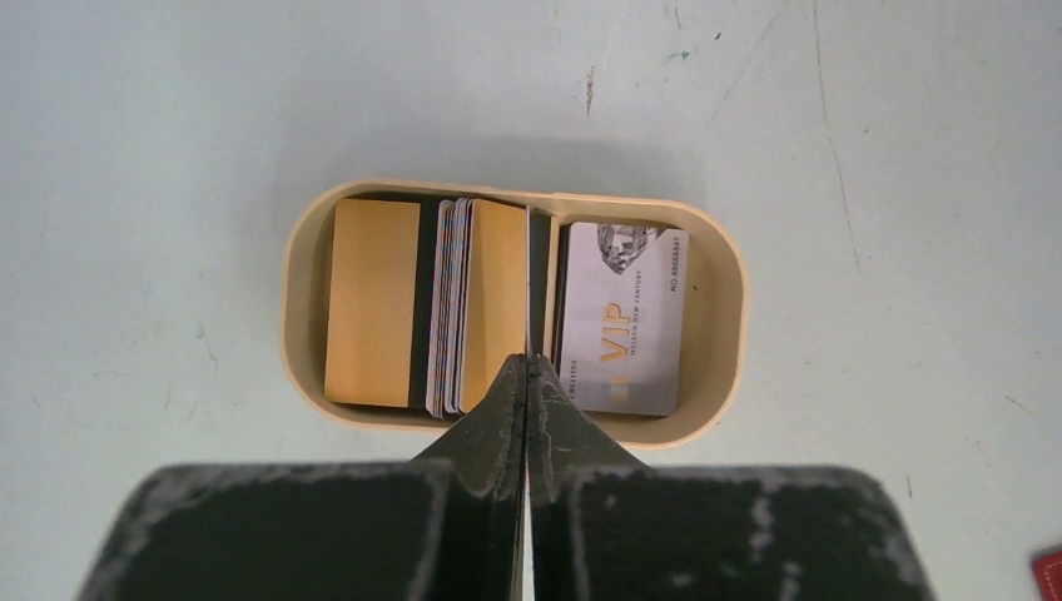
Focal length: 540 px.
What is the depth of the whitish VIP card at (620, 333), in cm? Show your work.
Actual size ≈ 8.5 cm
Endpoints: (615, 410), (629, 226)
Size in the image = √((629 − 615)² + (410 − 226)²) = 185 px
Depth = focal length × actual size ÷ size in the image = 540 × 8.5 ÷ 185 = 24.8 cm
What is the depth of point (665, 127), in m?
0.26
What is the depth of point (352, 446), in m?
0.26
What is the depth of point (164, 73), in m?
0.26
